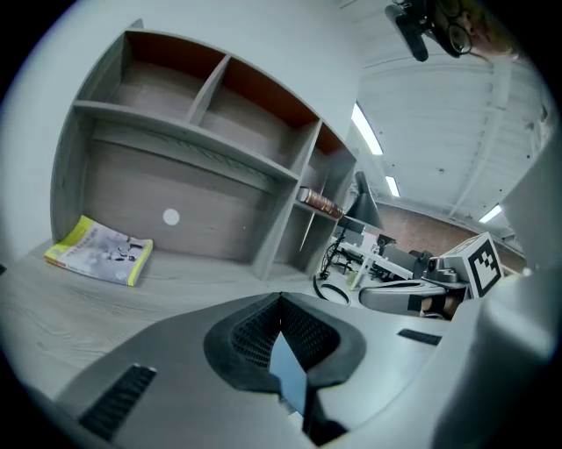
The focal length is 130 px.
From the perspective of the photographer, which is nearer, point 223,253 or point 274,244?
point 274,244

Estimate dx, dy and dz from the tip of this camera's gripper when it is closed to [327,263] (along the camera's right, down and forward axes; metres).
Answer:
(0.202, 0.117, 0.447)

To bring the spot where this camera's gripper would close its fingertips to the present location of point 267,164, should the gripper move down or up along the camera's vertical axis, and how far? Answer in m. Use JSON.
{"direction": "up", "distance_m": 0.205}

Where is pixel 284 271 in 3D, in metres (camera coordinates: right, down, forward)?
(0.018, 0.195, 0.540)

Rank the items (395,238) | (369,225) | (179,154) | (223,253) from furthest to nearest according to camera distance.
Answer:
(395,238) > (223,253) > (369,225) > (179,154)

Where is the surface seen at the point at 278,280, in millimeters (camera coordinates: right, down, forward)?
(-7, 197, 454)

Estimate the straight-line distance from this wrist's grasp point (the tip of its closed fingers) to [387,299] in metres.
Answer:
0.126

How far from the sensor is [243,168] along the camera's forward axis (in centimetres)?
38.5

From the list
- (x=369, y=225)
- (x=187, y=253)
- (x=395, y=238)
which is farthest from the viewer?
(x=395, y=238)

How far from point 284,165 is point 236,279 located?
16.28 inches

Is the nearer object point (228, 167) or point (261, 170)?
point (228, 167)

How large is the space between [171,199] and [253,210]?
0.874 ft

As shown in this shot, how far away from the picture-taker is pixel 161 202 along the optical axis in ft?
1.003

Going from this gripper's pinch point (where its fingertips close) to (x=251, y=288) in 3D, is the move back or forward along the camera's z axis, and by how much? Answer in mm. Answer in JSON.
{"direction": "forward", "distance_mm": 250}

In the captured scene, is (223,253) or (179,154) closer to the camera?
(179,154)

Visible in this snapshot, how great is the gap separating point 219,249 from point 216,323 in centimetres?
43.4

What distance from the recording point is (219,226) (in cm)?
42.3

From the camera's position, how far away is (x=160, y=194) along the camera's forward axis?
0.298 metres

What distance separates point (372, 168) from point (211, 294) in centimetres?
414.6

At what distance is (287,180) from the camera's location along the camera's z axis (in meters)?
0.403

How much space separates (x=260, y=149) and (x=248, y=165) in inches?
3.36

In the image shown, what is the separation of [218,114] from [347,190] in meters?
0.544

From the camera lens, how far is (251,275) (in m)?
0.422

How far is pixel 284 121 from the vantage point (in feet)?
1.339

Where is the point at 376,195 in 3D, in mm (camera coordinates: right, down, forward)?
(3363, -1069, 4008)

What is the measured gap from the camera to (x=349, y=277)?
7.614ft

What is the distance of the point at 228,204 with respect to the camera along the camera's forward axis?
41.6 centimetres
